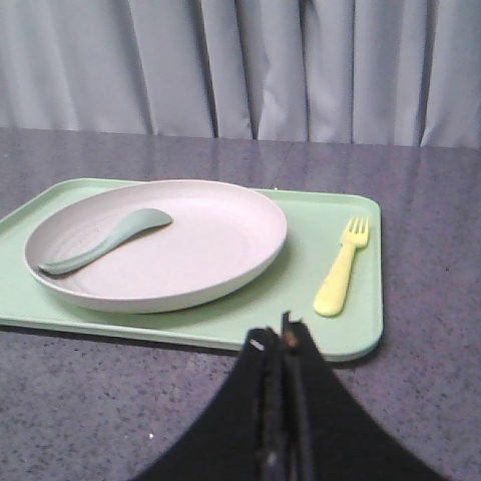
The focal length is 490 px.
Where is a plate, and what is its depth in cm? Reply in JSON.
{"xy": [224, 235], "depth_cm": 48.8}
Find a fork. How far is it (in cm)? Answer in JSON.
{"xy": [331, 295], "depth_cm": 38.6}
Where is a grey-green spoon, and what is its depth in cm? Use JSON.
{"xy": [144, 219], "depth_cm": 48.9}
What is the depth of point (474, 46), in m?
0.671
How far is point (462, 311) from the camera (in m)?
0.381
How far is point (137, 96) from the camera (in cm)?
80.7
